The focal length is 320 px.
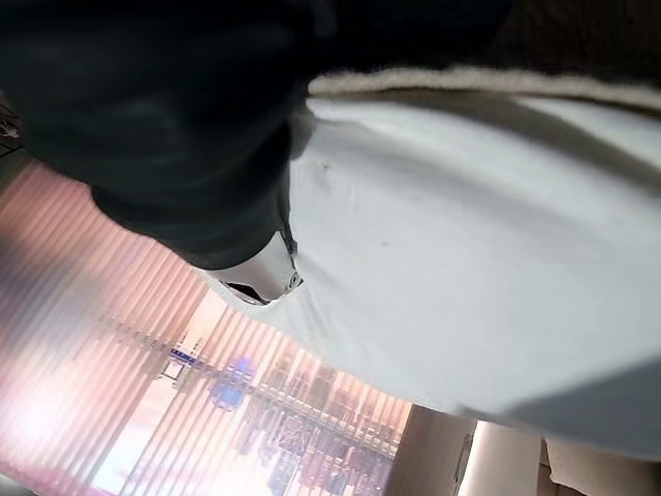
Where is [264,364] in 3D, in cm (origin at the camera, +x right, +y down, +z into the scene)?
(-18.9, 38.0, 123.8)

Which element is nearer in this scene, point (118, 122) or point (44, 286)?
point (118, 122)

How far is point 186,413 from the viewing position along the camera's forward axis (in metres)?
1.18

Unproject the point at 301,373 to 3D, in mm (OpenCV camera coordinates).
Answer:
(-53, 417, 1243)

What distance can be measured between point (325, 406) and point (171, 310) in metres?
0.68

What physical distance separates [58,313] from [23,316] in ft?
0.40

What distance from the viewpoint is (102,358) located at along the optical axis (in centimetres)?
118.8

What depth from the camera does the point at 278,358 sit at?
1.25m

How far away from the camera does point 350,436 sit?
1208 mm

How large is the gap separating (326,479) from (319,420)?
198 mm

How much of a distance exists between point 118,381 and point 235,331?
44.2 cm

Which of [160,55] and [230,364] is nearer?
[160,55]

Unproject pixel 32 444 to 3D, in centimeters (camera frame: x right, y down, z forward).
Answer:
(-96.9, 62.1, 111.3)

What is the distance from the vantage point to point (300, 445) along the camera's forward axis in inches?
46.78

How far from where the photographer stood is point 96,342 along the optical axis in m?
1.20

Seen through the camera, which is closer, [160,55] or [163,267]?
[160,55]

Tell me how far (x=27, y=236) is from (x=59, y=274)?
20.0 cm

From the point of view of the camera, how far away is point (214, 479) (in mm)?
1141

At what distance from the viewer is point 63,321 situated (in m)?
1.20

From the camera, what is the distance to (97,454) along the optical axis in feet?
3.69

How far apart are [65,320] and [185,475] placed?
70.3 cm
